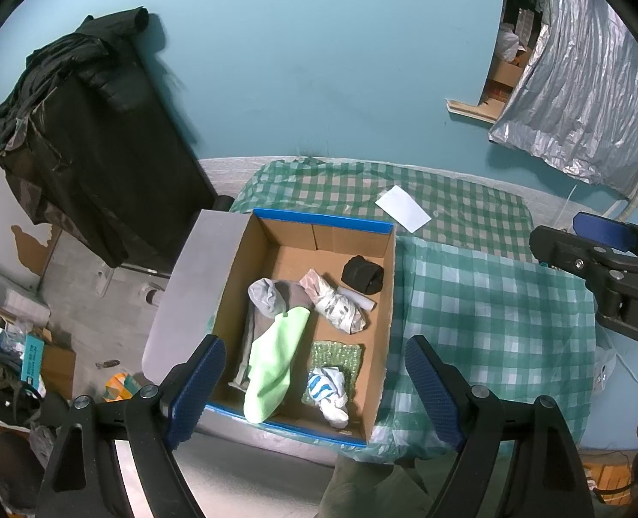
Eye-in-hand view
| nearer item, the green checked cloth at (487, 303) vs the blue-white sock at (327, 391) | The blue-white sock. |
| real distance the green checked cloth at (487, 303) to the blue-rimmed cardboard box at (327, 224) | 333 mm. |
| Euclidean the blue-white sock at (327, 391)–the light green sock at (276, 358) | 84 mm. |
| depth reading for the grey sock at (266, 296) | 383 mm. |
| closest to lens, the blue-rimmed cardboard box at (327, 224) or the spot at (124, 129) | The blue-rimmed cardboard box at (327, 224). |
| camera range gap the white paper at (403, 208) over the black rolled sock at (363, 275) | 497 mm. |
| the floor at (90, 320) camera distance | 1215 mm. |
